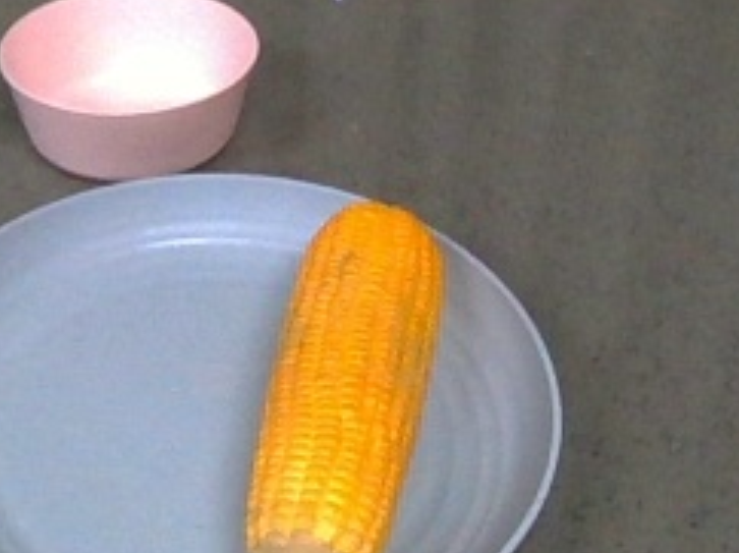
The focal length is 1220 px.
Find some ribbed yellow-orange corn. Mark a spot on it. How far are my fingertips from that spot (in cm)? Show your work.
Where the fingertips would meet: pixel (291, 449), depth ≈ 10.0 cm
Ribbed yellow-orange corn: pixel (361, 322), depth ≈ 39.0 cm
Forward = object depth − fingertip depth = 39.0 − 10.0 = 29.0 cm
Right of the fingertips ≈ 4.5 cm
Down from the fingertips ≈ 2.4 cm
Total distance = √(forward² + right² + down²) = √(29.0² + 4.5² + 2.4²) = 29.4 cm
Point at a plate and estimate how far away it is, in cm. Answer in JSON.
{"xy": [68, 383], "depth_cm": 43.4}
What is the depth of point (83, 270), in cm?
47.6
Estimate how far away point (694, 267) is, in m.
0.50
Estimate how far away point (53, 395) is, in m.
0.43
